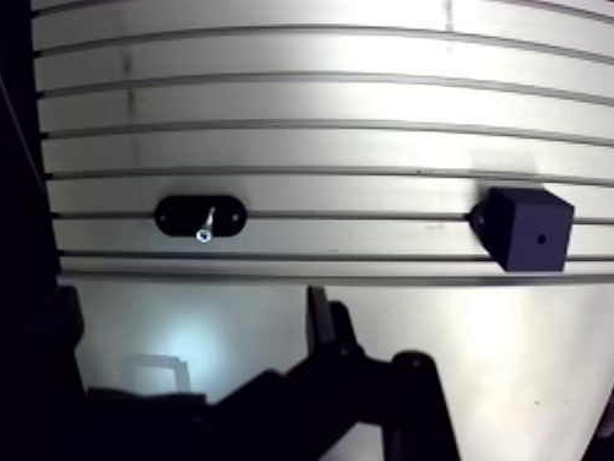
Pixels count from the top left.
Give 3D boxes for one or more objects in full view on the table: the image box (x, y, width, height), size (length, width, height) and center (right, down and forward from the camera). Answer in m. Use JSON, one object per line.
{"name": "dark blue box", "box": [471, 188, 104, 84], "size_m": [0.095, 0.078, 0.067], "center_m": [0.236, -0.008, 0.479]}
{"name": "black oval plate", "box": [154, 196, 94, 42], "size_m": [0.101, 0.041, 0.015], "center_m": [-0.117, -0.016, 0.507]}

